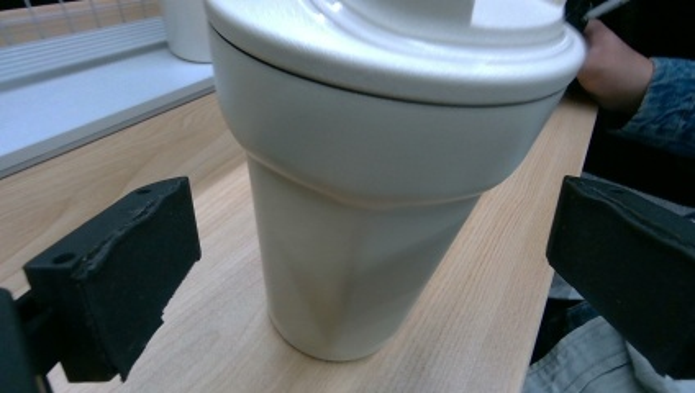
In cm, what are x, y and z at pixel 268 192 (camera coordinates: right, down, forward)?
(-2.2, -0.1, 10.1)

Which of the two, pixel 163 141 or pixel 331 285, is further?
pixel 163 141

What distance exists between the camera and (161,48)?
336 mm

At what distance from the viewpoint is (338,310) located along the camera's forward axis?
12.5cm

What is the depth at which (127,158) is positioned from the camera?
0.24 m

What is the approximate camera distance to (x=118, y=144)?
0.25 metres

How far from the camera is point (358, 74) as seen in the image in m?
0.06

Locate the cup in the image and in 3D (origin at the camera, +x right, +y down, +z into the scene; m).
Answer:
(361, 221), at (0.004, 0.007, 0.093)

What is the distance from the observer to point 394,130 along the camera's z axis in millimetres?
70

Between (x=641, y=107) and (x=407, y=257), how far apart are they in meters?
0.39

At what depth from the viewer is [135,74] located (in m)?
0.29

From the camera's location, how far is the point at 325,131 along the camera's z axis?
7.2 cm

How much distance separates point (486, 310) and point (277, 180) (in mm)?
147

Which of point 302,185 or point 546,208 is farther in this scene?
point 546,208

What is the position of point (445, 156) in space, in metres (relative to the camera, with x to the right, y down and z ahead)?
(0.021, -0.008, 0.074)

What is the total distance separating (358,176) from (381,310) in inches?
2.72

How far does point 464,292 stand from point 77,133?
0.27 metres

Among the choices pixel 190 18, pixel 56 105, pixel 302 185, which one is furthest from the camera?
pixel 190 18
